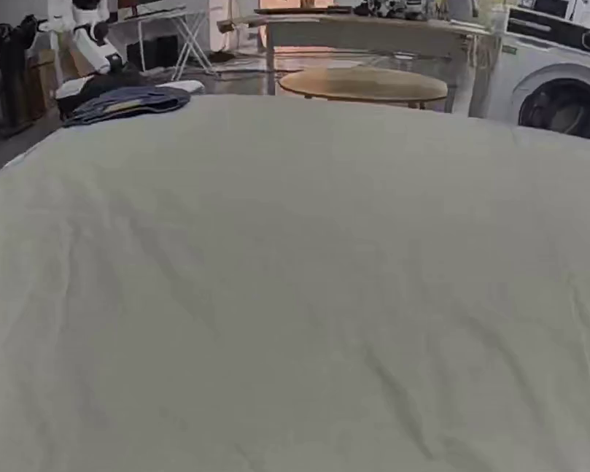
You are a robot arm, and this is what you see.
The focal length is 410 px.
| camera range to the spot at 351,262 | 40 cm |
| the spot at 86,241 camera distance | 47 cm |
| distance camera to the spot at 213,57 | 533 cm |
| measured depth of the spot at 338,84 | 175 cm |
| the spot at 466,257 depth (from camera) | 40 cm |
